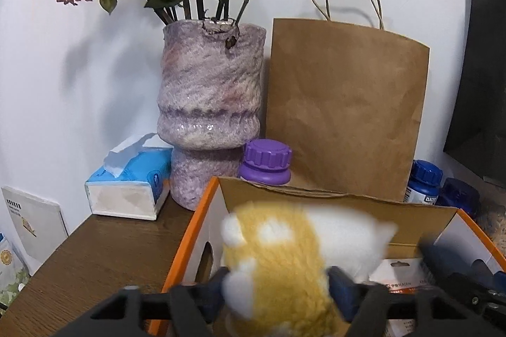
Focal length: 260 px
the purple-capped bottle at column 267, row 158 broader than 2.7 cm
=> yes
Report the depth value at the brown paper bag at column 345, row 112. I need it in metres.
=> 0.288 m
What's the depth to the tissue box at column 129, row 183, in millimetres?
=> 277 mm
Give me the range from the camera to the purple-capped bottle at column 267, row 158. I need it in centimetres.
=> 28.1 cm
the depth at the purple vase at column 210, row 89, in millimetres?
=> 244 mm
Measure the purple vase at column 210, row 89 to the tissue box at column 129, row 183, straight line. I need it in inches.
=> 5.8 in
